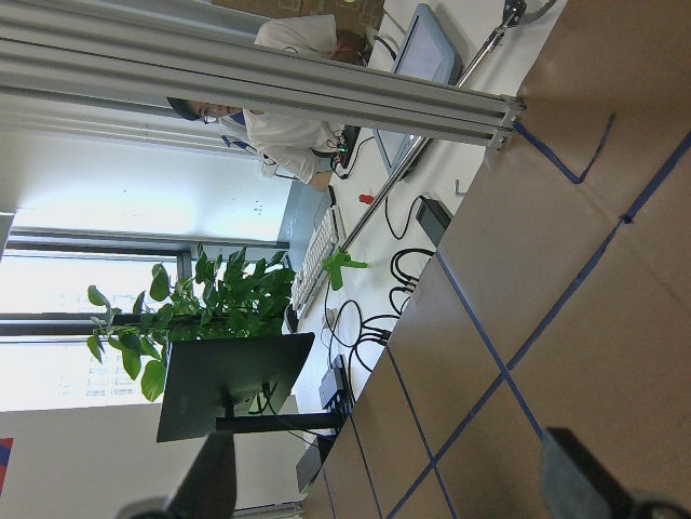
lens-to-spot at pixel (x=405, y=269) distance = 100.3 cm
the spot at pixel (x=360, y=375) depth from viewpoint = 119.6 cm
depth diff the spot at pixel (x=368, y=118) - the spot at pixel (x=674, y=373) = 13.3 cm
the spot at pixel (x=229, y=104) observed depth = 52.8 cm
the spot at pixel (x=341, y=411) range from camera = 128.5 cm
